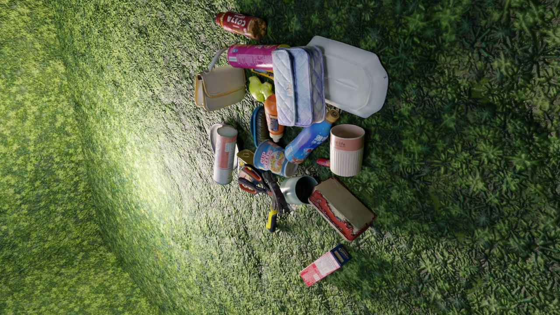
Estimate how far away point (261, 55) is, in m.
1.079
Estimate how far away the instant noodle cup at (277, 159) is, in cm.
120.0
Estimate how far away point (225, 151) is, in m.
1.343
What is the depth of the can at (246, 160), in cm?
134.9
